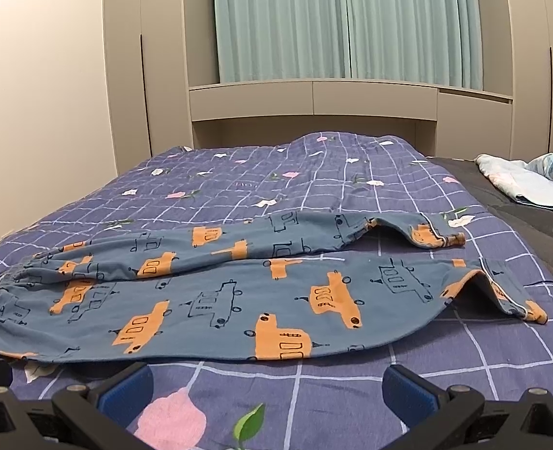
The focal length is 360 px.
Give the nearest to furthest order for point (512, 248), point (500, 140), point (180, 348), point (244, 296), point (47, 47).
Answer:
point (180, 348) → point (244, 296) → point (512, 248) → point (47, 47) → point (500, 140)

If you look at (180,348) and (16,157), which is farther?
(16,157)

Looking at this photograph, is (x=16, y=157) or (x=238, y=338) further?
(x=16, y=157)

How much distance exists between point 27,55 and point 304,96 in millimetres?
1434

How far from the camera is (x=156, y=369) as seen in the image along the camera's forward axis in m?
0.224

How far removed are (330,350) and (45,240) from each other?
0.564m

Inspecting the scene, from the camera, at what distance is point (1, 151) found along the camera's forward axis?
1.227 m

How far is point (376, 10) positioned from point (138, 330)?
7.764ft

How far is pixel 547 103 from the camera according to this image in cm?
154.6

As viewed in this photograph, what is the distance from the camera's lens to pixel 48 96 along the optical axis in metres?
1.473

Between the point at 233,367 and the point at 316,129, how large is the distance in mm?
1875

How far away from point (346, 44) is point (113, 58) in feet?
4.686

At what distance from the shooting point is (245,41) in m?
2.180

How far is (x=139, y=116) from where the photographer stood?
1.976 metres

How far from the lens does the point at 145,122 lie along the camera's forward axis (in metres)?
1.982

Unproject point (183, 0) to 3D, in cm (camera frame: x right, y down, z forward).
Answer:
(-51.0, -132.1, 173.5)

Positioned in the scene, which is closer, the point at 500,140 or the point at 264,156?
the point at 264,156

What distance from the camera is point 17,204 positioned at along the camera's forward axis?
1.331m

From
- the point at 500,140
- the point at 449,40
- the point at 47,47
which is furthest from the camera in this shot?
the point at 449,40

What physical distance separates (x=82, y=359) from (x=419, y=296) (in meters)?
0.300

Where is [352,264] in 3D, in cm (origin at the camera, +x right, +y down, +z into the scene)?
(8.3, 4.2, 38.5)

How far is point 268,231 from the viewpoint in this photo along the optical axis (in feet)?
1.622

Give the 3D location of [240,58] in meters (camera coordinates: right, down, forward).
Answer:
(-0.230, -1.122, 2.222)
